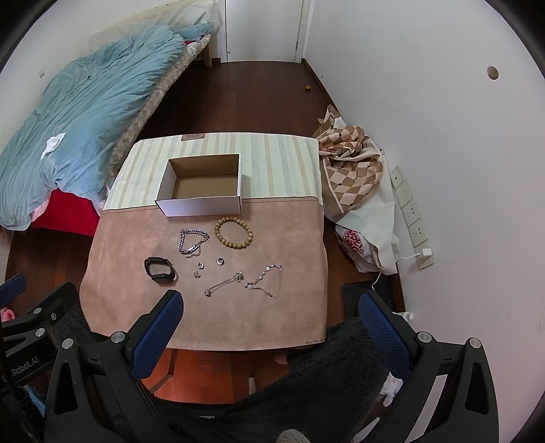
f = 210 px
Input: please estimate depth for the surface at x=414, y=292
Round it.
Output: about 68 cm
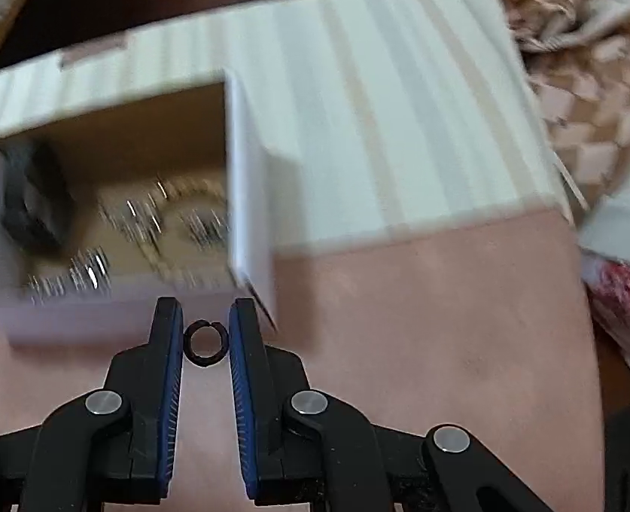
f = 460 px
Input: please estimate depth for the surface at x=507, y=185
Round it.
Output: about 26 cm
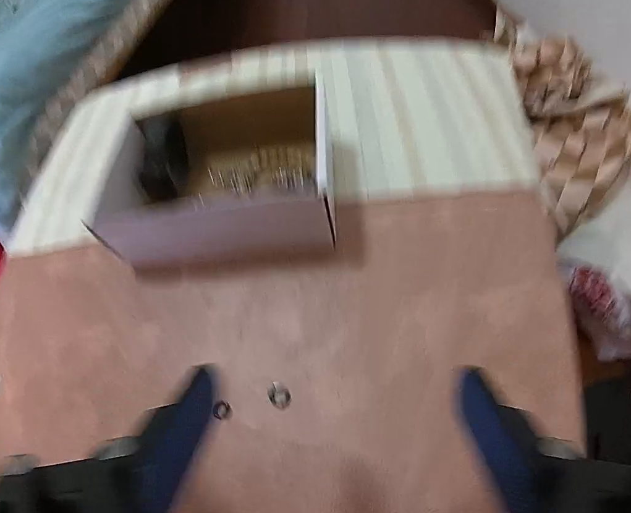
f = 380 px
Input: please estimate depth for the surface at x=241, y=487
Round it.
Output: about 21 cm
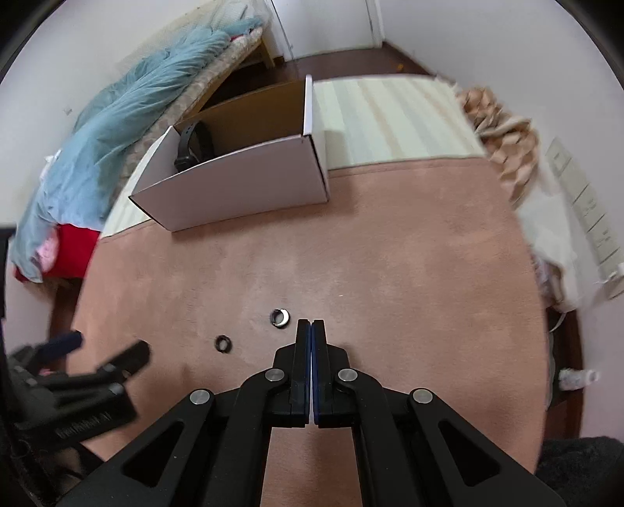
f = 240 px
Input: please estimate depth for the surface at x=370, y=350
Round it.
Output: about 14 cm
